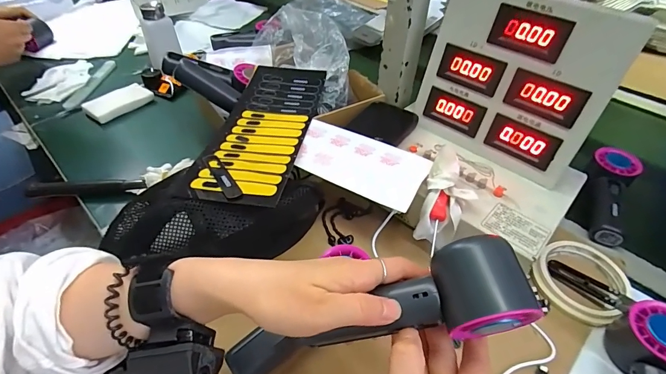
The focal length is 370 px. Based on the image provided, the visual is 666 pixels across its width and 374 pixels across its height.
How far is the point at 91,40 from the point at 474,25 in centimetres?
87.7

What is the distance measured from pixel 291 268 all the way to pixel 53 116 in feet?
2.008

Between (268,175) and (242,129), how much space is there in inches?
4.49

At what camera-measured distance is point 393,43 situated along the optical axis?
1.623ft

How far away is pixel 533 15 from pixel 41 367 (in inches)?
21.10

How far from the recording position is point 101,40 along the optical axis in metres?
0.871

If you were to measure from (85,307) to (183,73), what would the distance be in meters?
0.332

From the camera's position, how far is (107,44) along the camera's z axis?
861mm

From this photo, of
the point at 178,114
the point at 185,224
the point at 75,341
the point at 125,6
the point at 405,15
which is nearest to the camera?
the point at 75,341

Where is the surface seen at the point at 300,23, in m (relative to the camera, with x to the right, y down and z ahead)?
(-0.056, -0.276, 0.622)

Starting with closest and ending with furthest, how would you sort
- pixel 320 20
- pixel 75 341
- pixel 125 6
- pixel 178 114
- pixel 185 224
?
pixel 75 341 < pixel 185 224 < pixel 320 20 < pixel 178 114 < pixel 125 6

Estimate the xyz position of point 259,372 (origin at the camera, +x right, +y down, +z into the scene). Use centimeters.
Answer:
(-6.4, 16.1, 31.8)

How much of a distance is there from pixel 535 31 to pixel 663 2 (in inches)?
29.47

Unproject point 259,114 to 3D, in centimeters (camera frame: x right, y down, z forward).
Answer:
(-10.0, -9.9, 50.4)

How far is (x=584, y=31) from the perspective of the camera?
36.9cm

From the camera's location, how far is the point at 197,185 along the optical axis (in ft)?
1.270

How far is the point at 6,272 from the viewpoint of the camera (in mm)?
278

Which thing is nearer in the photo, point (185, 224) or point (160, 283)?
point (160, 283)

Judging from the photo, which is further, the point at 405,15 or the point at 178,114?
the point at 178,114

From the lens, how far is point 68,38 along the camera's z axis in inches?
33.50

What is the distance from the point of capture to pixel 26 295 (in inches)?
10.36

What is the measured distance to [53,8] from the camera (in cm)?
88.1
